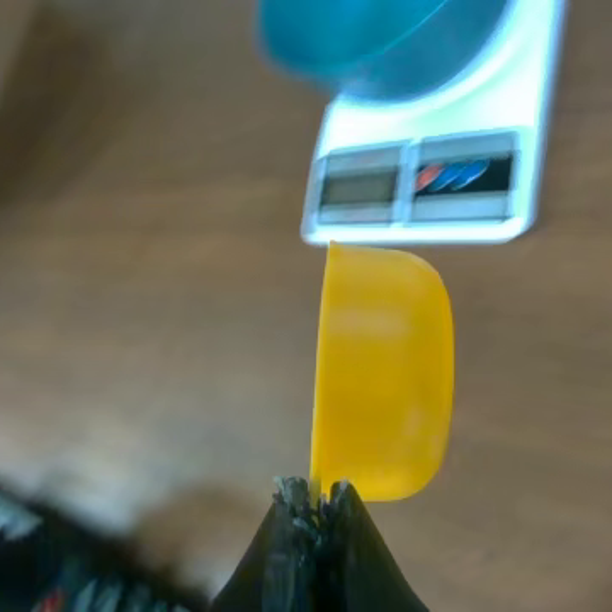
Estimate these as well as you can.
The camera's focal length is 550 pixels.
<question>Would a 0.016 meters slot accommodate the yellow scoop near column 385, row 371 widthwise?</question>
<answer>no</answer>
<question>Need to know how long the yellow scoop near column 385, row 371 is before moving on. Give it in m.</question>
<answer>0.055 meters</answer>
